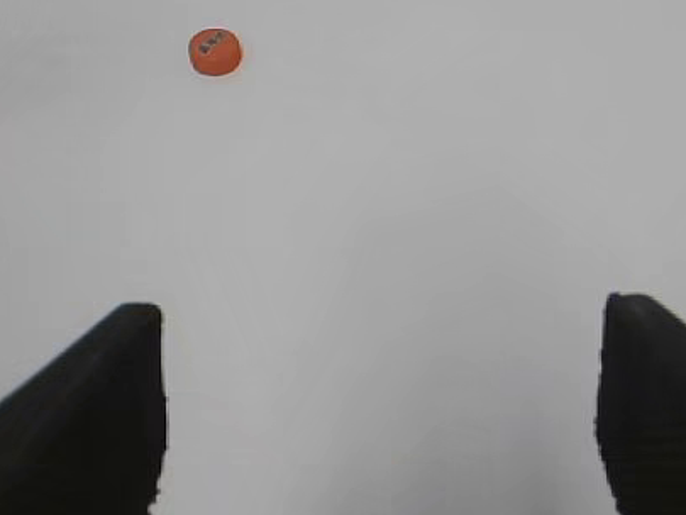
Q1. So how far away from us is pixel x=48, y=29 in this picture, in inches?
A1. The camera is 19.6 in from pixel x=48, y=29.

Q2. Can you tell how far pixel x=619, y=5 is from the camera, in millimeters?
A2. It's 500 mm away.

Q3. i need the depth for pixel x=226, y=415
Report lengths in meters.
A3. That's 0.366 m.

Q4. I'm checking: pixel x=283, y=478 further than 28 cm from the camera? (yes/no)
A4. Yes.

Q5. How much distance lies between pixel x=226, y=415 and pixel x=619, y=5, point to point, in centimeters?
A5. The distance is about 34.2 cm.

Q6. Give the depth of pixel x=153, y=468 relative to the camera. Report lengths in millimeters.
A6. Roughly 118 mm.

